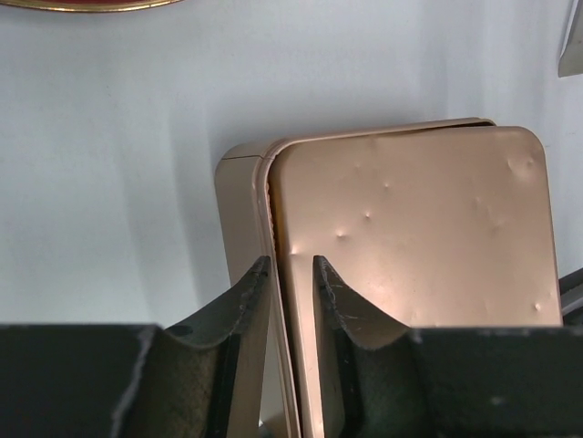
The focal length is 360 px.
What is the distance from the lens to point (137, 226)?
182 millimetres

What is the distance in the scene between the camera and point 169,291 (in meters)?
0.194

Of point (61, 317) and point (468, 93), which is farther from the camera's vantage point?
point (468, 93)

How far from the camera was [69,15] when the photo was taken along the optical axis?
15.8cm

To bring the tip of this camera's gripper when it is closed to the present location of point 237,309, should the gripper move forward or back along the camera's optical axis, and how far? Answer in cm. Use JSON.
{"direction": "back", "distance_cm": 5.9}

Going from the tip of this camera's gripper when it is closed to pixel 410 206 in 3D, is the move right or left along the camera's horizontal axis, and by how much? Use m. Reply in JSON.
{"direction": "right", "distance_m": 0.063}

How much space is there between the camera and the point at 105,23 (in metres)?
0.165

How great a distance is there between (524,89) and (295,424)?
0.370 m

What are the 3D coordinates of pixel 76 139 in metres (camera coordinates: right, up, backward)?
(-0.101, 0.038, -0.164)

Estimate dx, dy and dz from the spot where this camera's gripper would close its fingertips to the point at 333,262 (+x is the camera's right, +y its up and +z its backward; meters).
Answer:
(0.020, -0.001, -0.016)

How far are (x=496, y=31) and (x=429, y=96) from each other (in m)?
0.110

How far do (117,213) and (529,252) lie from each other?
0.246 meters

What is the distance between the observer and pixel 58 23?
0.156m

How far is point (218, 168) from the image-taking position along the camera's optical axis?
0.197 metres

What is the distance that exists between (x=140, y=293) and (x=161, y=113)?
0.094 metres

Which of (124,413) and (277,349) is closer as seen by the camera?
(124,413)

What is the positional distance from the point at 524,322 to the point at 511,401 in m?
0.237

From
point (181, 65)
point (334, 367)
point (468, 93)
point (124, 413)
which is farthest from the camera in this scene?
point (468, 93)

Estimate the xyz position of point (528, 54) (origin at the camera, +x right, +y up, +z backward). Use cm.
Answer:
(23.1, 16.5, -34.8)

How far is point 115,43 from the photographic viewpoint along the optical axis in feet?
0.551

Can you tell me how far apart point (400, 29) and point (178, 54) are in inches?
6.56

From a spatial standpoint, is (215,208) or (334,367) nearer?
(334,367)

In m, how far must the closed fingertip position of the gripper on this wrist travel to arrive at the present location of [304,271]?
0.014

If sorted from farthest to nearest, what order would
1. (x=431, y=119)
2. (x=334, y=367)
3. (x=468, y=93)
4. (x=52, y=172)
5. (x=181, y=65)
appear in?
(x=468, y=93)
(x=431, y=119)
(x=181, y=65)
(x=52, y=172)
(x=334, y=367)

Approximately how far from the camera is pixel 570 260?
0.448 meters

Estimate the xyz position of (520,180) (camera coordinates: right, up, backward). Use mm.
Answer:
(145, 27, -226)

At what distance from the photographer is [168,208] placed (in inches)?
7.45
